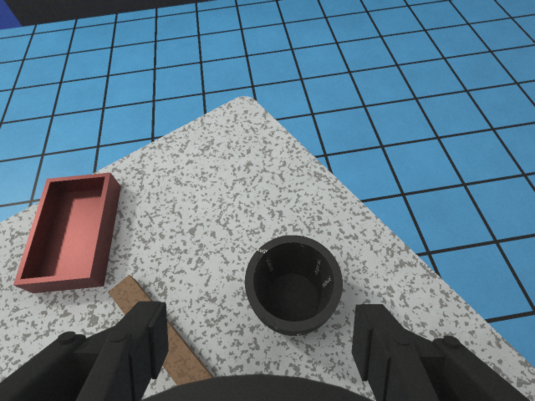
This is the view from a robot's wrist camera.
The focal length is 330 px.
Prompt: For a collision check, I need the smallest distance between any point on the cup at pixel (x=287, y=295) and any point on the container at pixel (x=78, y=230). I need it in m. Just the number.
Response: 0.102

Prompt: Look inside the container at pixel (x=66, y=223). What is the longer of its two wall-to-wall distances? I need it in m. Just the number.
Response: 0.075

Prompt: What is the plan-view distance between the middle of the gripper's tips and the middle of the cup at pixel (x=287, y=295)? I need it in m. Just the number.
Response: 0.035

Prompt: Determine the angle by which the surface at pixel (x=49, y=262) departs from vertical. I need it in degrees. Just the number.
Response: 90

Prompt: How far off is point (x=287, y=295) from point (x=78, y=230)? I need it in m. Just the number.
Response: 0.160

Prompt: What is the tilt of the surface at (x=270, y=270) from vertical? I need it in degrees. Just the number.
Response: 11

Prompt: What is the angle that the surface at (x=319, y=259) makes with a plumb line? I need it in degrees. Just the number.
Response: 3

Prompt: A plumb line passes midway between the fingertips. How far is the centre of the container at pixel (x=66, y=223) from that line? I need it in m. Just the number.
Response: 0.163

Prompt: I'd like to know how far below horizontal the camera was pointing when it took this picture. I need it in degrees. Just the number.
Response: 59

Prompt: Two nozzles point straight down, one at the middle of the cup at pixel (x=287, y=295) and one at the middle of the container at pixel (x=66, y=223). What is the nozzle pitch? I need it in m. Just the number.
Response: 0.163

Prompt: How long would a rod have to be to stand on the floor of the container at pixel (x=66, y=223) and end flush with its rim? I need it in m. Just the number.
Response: 0.016

